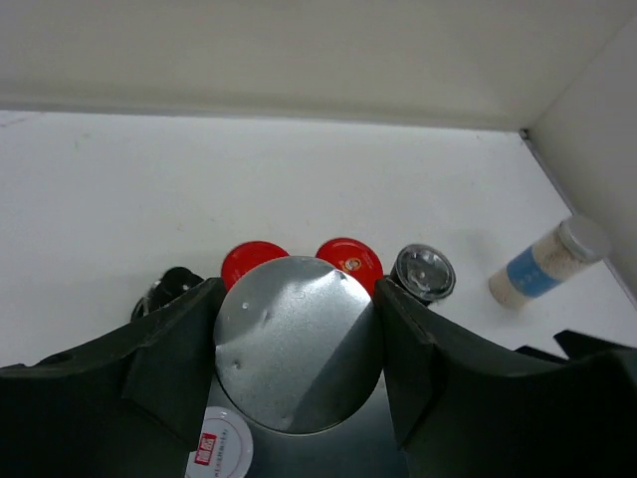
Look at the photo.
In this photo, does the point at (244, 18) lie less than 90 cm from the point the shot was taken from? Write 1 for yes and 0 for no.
1
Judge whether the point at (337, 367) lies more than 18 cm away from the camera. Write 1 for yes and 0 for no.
0
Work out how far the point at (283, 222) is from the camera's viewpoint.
It's 53.2 cm away.
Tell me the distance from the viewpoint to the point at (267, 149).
60.1 cm or so.
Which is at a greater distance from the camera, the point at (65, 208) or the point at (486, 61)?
The more distant is the point at (486, 61).
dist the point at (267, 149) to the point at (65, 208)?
About 28.6 cm.
